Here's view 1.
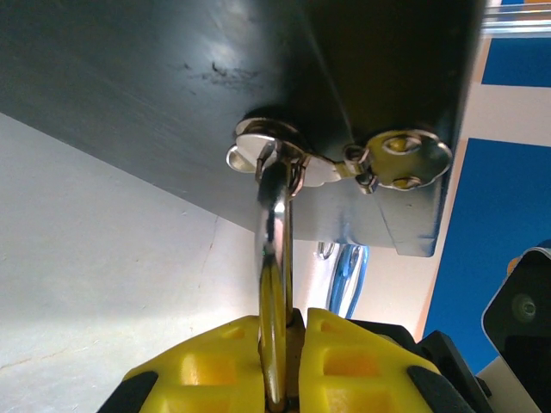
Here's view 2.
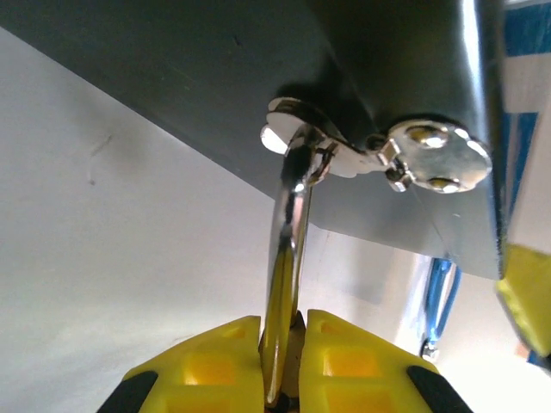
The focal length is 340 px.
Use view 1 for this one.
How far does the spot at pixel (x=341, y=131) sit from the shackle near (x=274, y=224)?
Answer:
2.0 cm
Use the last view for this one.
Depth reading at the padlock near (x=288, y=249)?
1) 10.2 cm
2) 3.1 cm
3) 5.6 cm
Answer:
3)
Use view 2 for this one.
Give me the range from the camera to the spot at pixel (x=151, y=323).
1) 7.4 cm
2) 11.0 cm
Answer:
2)
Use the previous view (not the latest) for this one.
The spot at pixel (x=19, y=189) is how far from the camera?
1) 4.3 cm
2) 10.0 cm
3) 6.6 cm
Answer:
2)
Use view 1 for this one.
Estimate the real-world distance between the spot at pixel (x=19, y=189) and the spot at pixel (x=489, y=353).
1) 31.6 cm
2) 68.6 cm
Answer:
2)
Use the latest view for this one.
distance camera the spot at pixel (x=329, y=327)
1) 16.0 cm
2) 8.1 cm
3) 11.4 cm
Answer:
2)
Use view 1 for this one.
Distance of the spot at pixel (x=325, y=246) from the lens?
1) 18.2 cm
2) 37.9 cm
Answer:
2)
